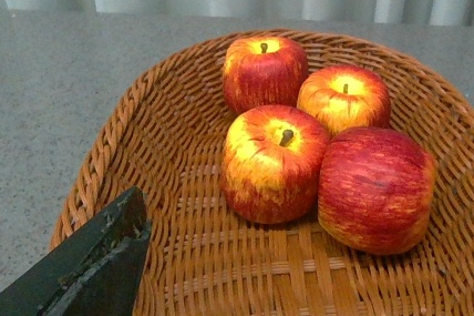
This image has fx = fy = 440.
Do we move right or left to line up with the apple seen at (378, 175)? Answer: right
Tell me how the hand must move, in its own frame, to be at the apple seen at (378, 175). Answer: Right 3.8 centimetres / down 7.9 centimetres / forward 9.6 centimetres.
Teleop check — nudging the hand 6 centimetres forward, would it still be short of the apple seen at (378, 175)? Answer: Yes.
